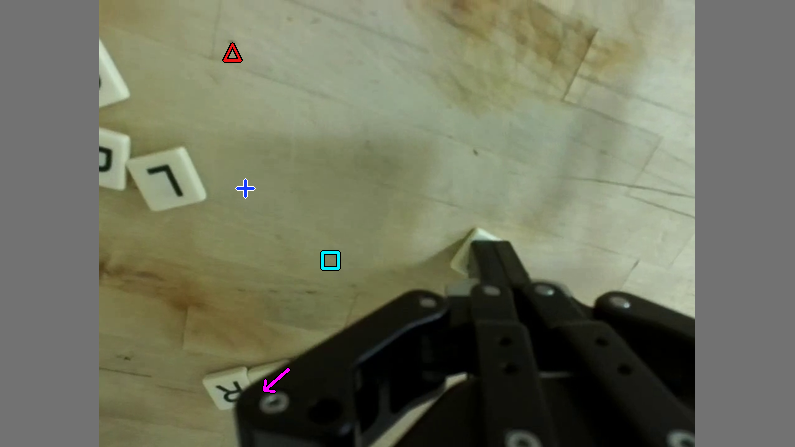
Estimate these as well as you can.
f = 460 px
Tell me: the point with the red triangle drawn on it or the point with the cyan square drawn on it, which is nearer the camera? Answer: point with the red triangle drawn on it
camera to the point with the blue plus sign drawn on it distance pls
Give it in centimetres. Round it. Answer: 16
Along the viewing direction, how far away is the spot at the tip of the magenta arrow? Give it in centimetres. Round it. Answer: 9
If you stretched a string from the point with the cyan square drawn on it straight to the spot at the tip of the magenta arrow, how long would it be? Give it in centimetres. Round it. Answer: 9
